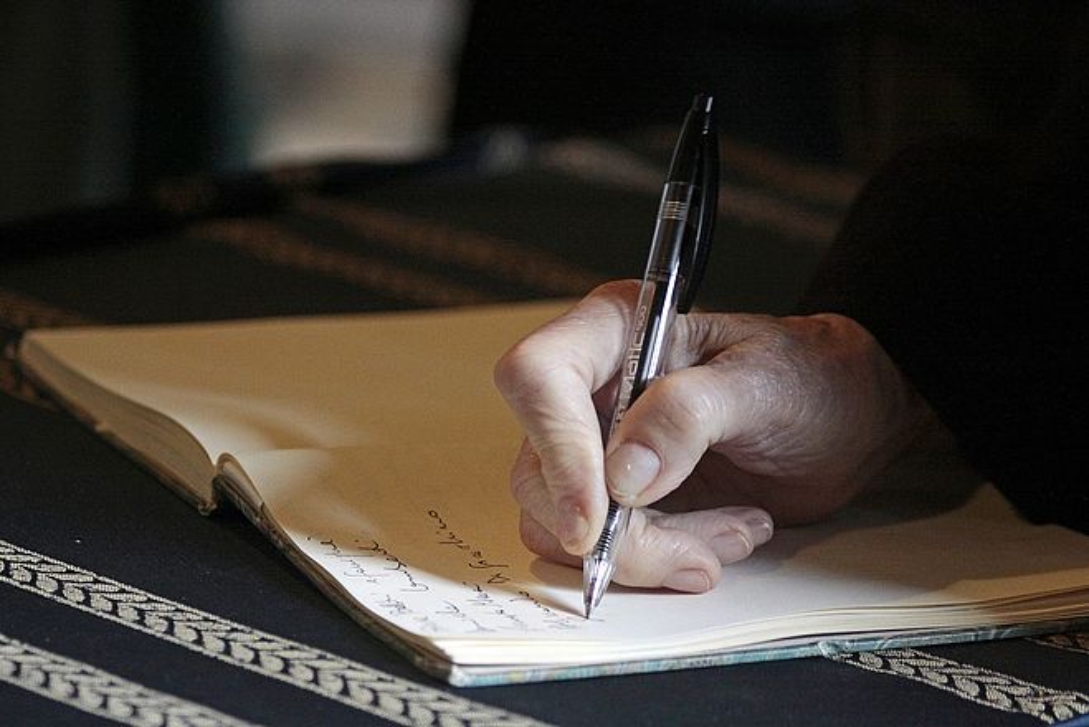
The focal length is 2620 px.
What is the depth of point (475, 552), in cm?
66.4
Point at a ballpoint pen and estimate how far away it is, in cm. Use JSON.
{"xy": [661, 298], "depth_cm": 66.4}
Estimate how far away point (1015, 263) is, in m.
0.728
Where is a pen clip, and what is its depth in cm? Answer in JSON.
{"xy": [701, 217], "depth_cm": 67.3}
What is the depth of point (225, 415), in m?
0.751
